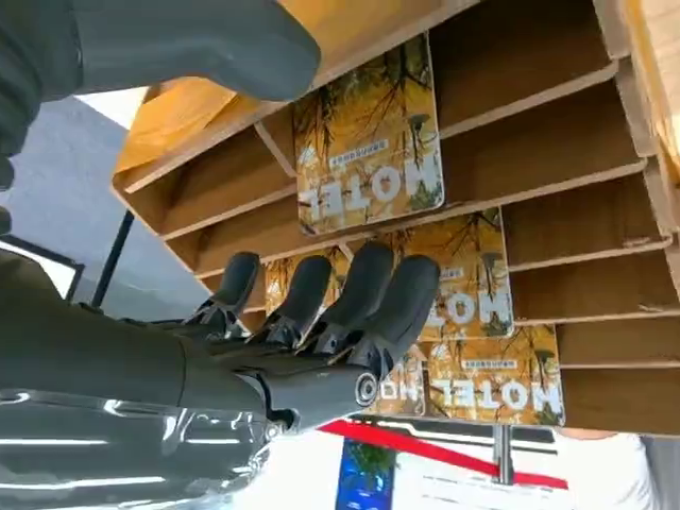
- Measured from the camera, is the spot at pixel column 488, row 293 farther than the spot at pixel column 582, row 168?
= Yep.
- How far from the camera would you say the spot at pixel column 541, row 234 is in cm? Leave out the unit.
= 15.2
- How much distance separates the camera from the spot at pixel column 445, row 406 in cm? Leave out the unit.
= 19.7
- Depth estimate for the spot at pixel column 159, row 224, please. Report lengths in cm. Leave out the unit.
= 21.8
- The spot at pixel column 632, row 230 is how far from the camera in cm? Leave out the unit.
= 13.4
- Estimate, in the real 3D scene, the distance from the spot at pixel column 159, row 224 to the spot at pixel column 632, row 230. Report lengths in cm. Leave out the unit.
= 19.0
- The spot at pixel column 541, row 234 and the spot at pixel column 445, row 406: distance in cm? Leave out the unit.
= 8.7
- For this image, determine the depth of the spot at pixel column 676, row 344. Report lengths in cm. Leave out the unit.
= 15.3
